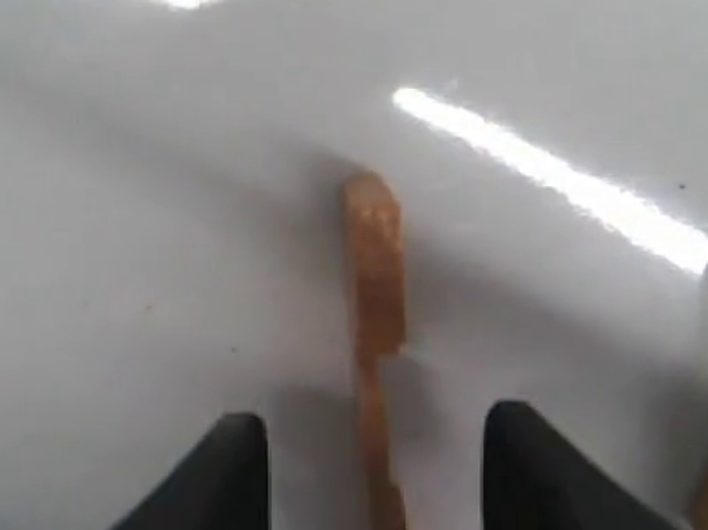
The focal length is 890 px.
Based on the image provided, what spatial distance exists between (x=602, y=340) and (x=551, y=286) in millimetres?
12

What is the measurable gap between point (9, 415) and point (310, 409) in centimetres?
4.6

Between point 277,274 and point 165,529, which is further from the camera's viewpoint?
point 277,274

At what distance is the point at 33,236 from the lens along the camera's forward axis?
0.433 ft

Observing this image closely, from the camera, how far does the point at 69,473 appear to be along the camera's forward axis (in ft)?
0.46

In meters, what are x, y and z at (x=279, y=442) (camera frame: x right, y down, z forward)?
(-0.012, 0.028, 0.142)

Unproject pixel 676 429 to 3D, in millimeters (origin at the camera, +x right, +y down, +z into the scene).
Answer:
(52, 26, 145)

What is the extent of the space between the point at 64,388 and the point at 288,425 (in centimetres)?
3.5

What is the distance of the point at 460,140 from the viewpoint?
132mm

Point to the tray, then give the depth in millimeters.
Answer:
(37,230), 132 millimeters

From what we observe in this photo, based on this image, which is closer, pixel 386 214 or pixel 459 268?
pixel 386 214

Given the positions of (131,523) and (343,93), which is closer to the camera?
(131,523)

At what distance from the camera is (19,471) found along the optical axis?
0.460 feet

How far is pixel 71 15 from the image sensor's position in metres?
0.12

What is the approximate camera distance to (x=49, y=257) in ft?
0.44

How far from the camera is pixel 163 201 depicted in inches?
5.19

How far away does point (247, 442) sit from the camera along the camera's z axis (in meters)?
0.10
